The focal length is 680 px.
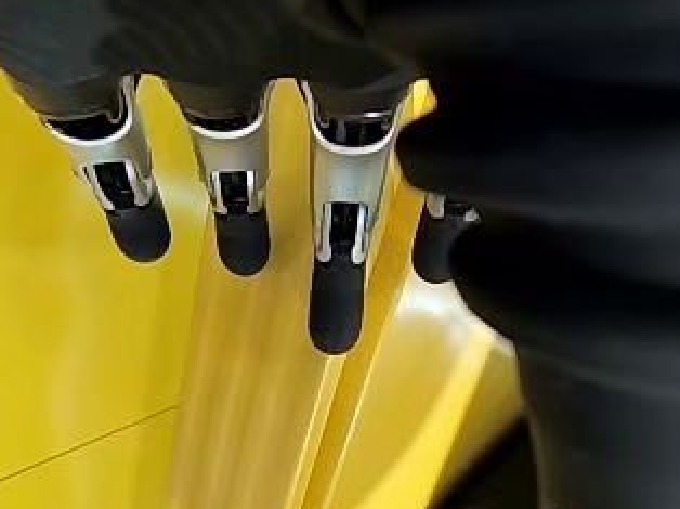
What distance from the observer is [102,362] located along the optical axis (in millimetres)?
616

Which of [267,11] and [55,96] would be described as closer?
[267,11]

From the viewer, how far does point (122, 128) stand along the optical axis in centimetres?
12.3

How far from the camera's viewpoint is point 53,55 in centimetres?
8.4

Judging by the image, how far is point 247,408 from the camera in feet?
0.609

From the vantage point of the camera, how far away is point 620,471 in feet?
0.197

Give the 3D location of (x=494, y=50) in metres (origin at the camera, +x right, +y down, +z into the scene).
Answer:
(0.011, -0.014, 0.055)

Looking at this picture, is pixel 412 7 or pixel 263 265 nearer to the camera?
pixel 412 7

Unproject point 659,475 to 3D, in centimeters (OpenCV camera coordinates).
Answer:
(2.7, 1.9, 5.8)

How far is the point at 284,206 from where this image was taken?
0.566ft

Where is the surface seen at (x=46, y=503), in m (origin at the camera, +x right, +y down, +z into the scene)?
(-0.286, 0.239, 0.608)

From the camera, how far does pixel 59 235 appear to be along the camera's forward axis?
53.8cm

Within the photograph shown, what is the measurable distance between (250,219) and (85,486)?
0.596 m

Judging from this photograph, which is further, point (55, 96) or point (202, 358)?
point (202, 358)

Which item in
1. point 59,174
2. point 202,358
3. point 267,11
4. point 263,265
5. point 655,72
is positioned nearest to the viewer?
point 655,72

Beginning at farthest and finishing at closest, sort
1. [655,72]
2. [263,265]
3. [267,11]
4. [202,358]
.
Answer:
[202,358] → [263,265] → [267,11] → [655,72]

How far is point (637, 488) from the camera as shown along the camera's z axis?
0.060 metres

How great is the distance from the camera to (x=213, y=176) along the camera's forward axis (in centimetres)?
14.7

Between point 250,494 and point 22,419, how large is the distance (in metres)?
0.446

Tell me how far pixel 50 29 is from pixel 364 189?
70 millimetres

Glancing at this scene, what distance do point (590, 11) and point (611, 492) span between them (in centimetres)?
4.0

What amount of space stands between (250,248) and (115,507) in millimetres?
646

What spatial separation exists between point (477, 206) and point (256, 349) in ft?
0.412
